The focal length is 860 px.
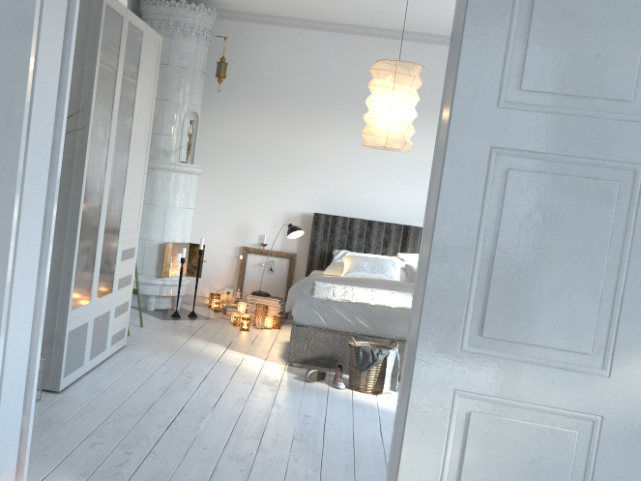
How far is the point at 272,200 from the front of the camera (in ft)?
27.0

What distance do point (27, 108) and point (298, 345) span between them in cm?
377

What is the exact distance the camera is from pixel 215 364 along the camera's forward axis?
5851mm

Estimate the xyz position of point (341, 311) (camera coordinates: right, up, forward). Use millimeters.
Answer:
(148, -499, 6068)

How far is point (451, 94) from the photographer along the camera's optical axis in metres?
2.62

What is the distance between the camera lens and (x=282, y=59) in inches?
321

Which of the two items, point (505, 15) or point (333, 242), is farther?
point (333, 242)

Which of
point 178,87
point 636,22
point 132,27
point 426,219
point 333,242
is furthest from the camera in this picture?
point 333,242

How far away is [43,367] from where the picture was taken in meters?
4.41

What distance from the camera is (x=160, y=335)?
6.57m

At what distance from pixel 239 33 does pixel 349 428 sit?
461 cm

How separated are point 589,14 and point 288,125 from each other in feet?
19.2

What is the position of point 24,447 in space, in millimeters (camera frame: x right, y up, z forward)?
(-1054, -738, 2989)

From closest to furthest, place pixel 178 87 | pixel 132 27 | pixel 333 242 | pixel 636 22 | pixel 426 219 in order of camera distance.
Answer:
pixel 636 22 → pixel 426 219 → pixel 132 27 → pixel 178 87 → pixel 333 242

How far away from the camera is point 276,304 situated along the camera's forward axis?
780cm

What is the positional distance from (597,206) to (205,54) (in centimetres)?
575

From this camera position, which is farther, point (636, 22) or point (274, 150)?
point (274, 150)

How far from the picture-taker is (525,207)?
2503mm

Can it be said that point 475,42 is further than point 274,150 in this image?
No

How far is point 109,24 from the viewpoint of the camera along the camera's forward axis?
16.0 feet

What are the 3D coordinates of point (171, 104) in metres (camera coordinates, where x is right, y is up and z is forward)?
(-1.31, 1.20, 7.50)

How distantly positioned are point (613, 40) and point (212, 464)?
2482 mm

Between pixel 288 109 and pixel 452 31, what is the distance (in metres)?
5.39
